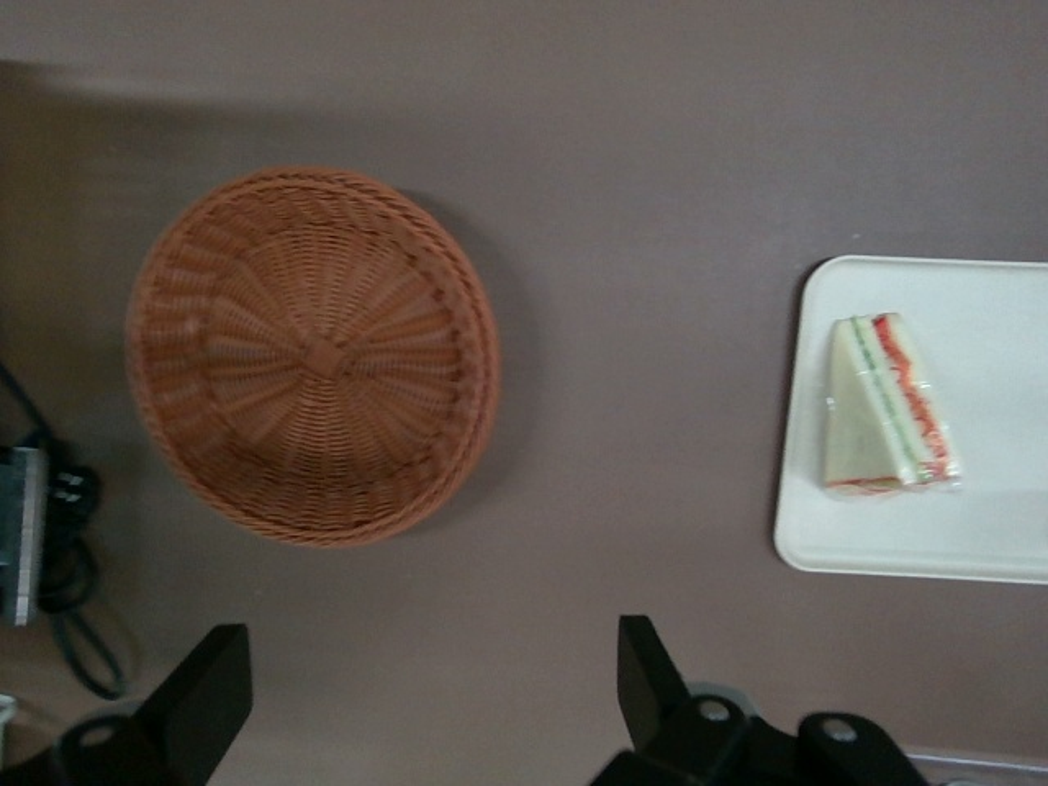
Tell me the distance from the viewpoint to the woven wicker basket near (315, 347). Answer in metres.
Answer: Roughly 0.524 metres
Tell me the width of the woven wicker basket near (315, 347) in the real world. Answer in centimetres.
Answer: Roughly 28.9 centimetres
